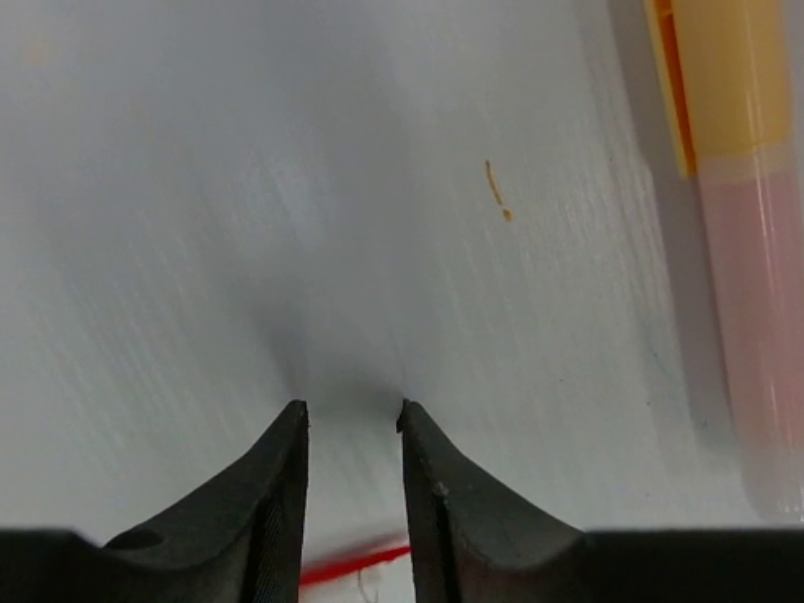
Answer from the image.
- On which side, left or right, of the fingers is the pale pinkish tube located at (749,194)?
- Right, I think.
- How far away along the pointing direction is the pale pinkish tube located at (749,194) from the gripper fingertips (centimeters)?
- 0.8 centimeters along the approach axis.
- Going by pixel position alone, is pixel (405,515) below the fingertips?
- Yes.
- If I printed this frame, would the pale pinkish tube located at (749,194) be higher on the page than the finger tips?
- Yes.
